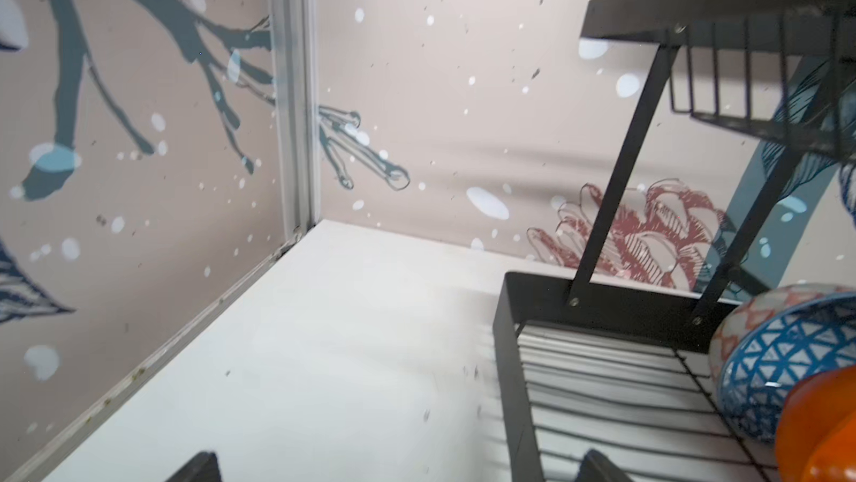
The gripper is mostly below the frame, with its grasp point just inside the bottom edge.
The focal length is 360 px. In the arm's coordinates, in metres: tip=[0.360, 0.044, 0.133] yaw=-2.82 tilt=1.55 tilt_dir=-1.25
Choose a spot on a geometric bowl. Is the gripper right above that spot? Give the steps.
Geometric bowl: at (800, 352)
Going straight down, the gripper lands: below the image
Gap right in the image ≈ 0.263 m
Gap up in the image ≈ 0.113 m
Image right, in the arm's axes = (cos(yaw), sin(yaw)) = (cos(-2.82), sin(-2.82)) = (-0.949, -0.316)
Image up, in the arm's axes = (-sin(yaw), cos(yaw)) = (0.316, -0.949)
Move = gap right * image right + gap up * image up = 0.263 * (-0.949, -0.316) + 0.113 * (0.316, -0.949) = (-0.214, -0.190) m
New position = tip + move = (0.360, 0.044) + (-0.214, -0.190) = (0.146, -0.146) m
Distance to move = sqrt((-0.214)^2 + (-0.190)^2) = 0.286 m
Lined up (within 0.02 m)? 0.286 >= 0.02, so no
